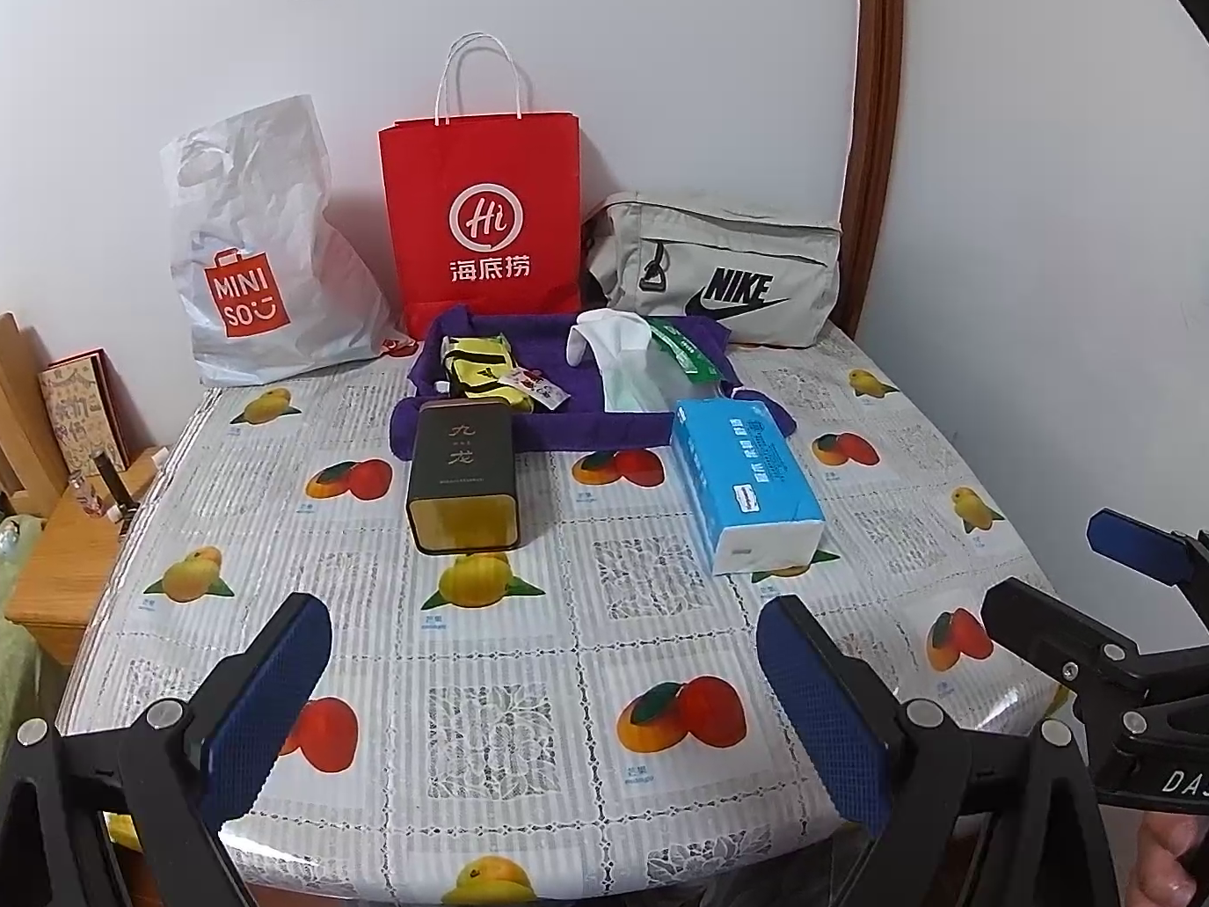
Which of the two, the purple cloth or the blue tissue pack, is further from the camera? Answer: purple cloth
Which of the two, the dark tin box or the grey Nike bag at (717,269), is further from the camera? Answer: grey Nike bag
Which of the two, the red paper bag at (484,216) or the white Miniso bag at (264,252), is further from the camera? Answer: red paper bag
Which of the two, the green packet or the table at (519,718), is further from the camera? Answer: green packet
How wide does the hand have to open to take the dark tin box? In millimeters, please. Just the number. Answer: 78
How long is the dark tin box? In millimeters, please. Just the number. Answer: 131
